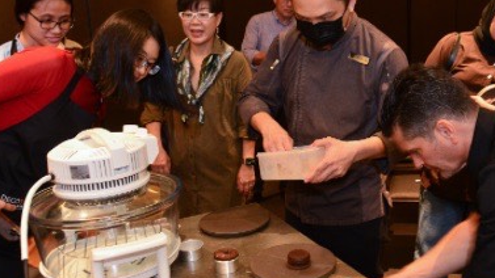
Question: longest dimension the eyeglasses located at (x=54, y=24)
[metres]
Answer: 0.15

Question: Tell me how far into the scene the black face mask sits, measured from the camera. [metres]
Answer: 2.17

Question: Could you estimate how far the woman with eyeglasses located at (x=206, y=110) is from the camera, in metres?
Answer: 2.76

